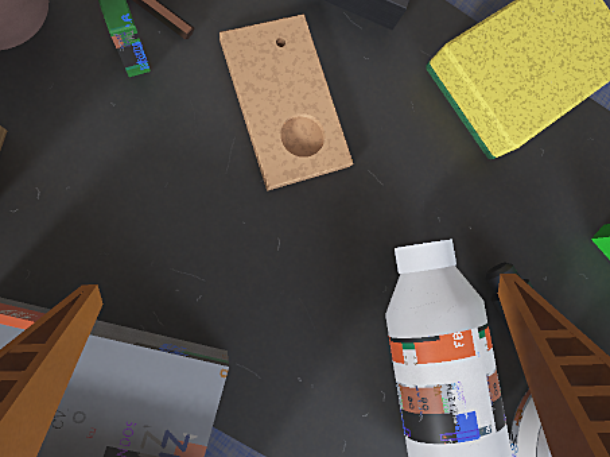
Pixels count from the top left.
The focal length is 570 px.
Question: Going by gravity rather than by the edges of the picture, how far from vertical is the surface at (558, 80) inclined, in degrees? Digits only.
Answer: 90

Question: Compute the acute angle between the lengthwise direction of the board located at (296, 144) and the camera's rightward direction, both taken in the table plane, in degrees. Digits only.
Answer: 72

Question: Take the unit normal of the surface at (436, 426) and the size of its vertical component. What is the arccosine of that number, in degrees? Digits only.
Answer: 39

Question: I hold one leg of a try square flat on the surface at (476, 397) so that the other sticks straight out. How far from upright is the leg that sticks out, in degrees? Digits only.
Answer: 9

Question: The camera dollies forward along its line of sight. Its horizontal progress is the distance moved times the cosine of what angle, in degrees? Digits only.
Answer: 80

